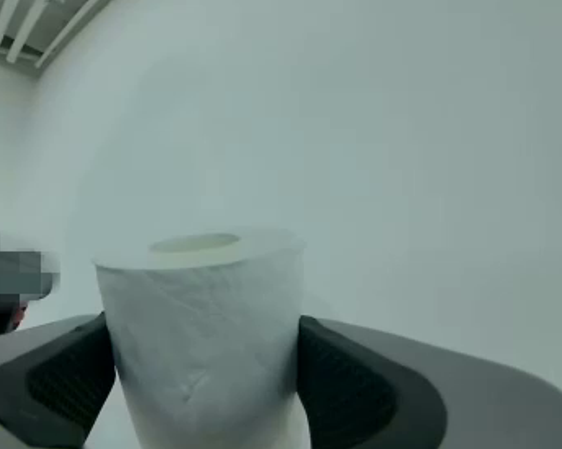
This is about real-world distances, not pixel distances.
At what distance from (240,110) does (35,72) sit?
7.769 ft

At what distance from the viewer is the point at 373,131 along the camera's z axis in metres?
0.375

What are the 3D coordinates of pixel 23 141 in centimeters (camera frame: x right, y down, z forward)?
(-189.4, -60.4, 112.1)

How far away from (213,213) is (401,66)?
1.379ft

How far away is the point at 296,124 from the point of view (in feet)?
1.371

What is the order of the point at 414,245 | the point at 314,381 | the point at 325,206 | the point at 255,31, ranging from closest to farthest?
the point at 314,381 < the point at 414,245 < the point at 325,206 < the point at 255,31

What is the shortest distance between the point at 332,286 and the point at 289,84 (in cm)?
35.7

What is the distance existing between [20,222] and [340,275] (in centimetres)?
170.8

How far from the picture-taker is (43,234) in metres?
0.768

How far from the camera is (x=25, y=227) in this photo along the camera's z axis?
890mm

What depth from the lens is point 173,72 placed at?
54.0 centimetres

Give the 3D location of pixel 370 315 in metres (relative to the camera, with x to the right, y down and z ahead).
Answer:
(0.130, 0.130, 0.359)

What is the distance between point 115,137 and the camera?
0.609 m

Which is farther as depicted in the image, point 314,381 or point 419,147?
point 419,147

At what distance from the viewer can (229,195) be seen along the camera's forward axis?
0.452 meters

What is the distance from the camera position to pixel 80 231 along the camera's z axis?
2.093 feet

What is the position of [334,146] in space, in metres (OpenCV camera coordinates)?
(0.088, -0.123, 0.395)

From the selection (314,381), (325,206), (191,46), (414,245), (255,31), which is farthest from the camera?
(191,46)

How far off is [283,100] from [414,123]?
22.4 cm

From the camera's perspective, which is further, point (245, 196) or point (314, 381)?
point (245, 196)

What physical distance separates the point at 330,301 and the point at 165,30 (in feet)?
2.815

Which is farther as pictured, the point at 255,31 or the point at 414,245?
the point at 255,31

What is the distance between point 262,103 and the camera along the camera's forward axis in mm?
443
